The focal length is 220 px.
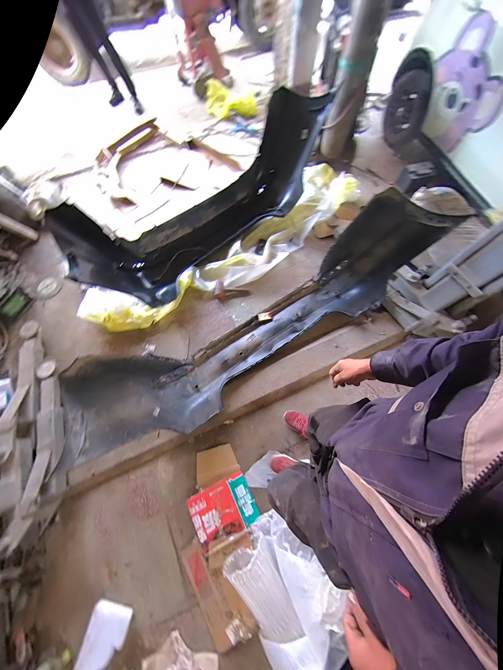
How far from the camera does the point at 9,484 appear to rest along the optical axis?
3.713 ft

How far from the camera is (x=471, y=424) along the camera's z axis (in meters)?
0.19

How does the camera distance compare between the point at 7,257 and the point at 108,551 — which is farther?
the point at 7,257

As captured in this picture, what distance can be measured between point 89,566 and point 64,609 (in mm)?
187

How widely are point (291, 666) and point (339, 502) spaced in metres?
1.28

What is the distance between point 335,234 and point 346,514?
195.4 centimetres

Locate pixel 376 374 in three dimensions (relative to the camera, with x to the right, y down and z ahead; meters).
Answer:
(0.333, 0.105, 0.582)

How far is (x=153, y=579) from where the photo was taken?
3.777 ft

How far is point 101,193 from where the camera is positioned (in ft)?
7.14

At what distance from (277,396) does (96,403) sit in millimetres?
984

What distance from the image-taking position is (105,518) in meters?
1.25

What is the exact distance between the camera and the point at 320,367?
147.0 cm

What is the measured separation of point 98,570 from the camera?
46.03 inches

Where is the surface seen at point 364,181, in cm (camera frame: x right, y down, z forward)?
(106.9, -145.0, 206.6)

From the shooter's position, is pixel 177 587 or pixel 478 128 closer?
pixel 177 587

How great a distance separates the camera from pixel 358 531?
10.56 inches

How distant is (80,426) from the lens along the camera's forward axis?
3.012 feet

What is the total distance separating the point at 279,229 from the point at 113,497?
7.284 feet

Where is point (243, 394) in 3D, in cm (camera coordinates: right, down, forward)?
(-5.4, 38.5, 141.5)

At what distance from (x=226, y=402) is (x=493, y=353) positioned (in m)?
1.31

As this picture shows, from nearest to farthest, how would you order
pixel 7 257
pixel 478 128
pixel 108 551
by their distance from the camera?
pixel 108 551 → pixel 478 128 → pixel 7 257

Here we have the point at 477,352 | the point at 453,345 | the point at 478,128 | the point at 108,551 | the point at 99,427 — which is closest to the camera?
the point at 477,352

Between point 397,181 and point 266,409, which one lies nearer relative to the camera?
point 266,409
